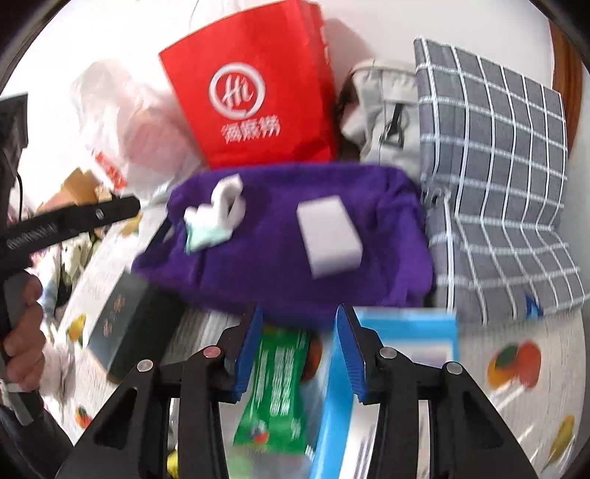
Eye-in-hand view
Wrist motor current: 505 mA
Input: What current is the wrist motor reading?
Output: The wrist motor current reads 505 mA.
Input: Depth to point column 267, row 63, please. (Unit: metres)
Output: 0.223 m
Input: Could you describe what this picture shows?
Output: Black gripper jaws with blue tips reach toward a cluttered table holding a purple cloth with two white items on it, a red bag, a green packet, a blue-and-white item and a grey checked fabric item.
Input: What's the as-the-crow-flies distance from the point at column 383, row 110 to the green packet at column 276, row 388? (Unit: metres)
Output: 0.335 m
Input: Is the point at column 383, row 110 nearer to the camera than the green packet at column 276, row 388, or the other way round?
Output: the green packet
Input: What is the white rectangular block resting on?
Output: The purple cloth
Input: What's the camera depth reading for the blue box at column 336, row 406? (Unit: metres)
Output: 0.106 m
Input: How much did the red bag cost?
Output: Can't tell from the photo
